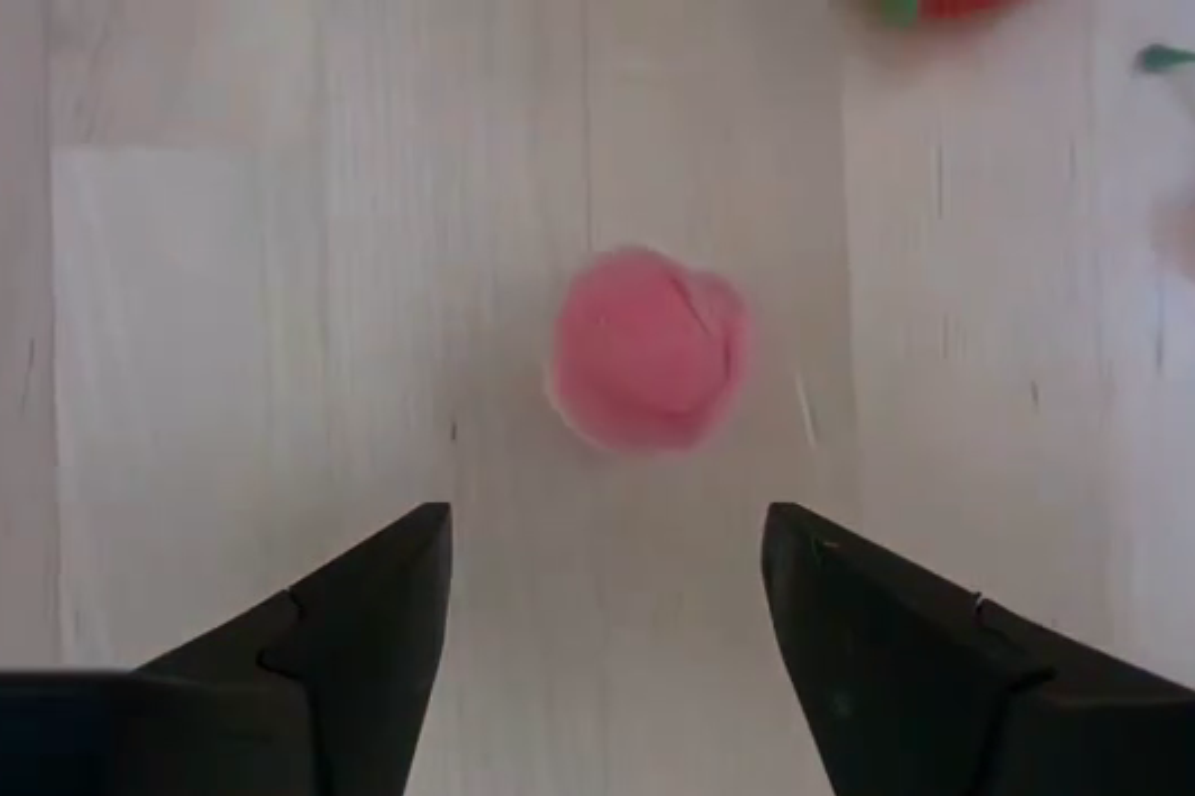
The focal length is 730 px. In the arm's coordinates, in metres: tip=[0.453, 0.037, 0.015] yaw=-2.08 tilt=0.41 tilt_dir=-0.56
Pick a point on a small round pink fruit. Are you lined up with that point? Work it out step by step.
Small round pink fruit: pixel (653, 328)
Spot straight below the gripper: (602, 527)
Gap right in the picture ≈ 0.004 m
Gap up in the picture ≈ 0.031 m
Picture right, in the arm's axes = (cos(yaw), sin(yaw)) = (cos(-2.08), sin(-2.08)) = (-0.487, -0.873)
Picture up, in the arm's axes = (-sin(yaw), cos(yaw)) = (0.873, -0.487)
Move = gap right × picture right + gap up × picture up = 0.004 × (-0.487, -0.873) + 0.031 × (0.873, -0.487) = (0.025, -0.019) m
Goal = tip + move = (0.453, 0.037) + (0.025, -0.019) = (0.478, 0.018) m
Length of the move = √(0.025² + (-0.019)²) = 0.031 m
Lined up (within 0.02 m)? 0.031 ≥ 0.02, so no
